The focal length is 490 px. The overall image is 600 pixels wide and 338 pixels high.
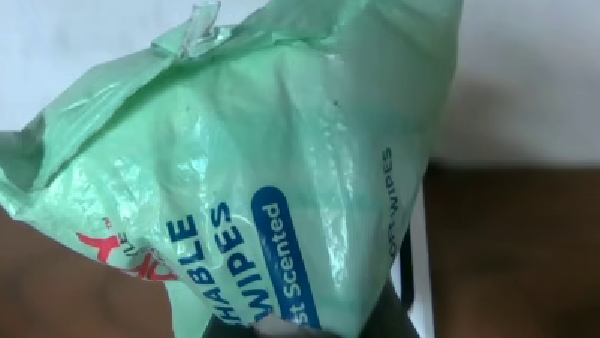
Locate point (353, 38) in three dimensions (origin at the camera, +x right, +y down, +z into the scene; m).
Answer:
(0.008, -0.019, 0.071)

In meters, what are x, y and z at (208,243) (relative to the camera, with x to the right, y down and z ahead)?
(-0.013, 0.010, 0.068)

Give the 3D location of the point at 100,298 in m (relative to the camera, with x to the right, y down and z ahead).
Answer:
(-0.146, 0.094, 0.358)

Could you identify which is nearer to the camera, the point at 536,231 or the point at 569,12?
the point at 569,12

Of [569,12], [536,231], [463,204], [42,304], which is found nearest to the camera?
[569,12]

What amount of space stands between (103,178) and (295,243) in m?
0.030

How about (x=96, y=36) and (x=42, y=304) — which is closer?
(x=96, y=36)

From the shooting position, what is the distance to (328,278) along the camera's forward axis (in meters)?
0.069

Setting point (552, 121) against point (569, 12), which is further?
point (552, 121)

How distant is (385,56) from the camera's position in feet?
0.239

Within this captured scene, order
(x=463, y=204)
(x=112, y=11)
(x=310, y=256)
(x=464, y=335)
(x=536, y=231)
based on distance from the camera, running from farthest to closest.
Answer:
1. (x=463, y=204)
2. (x=536, y=231)
3. (x=464, y=335)
4. (x=112, y=11)
5. (x=310, y=256)

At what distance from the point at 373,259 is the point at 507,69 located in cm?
22.9

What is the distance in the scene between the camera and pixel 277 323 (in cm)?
7.0

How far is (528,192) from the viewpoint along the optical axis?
0.324m

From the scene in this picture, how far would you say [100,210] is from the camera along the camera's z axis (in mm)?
72

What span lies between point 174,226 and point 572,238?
0.300m

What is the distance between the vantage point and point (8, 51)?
1.030 ft

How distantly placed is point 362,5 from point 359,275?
4.0 centimetres

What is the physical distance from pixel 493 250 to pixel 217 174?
281 mm

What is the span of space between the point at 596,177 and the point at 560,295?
0.085 m

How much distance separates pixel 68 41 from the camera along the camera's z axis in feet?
0.969

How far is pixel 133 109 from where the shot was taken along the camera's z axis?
7.1 cm

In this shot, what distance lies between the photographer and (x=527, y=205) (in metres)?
0.319
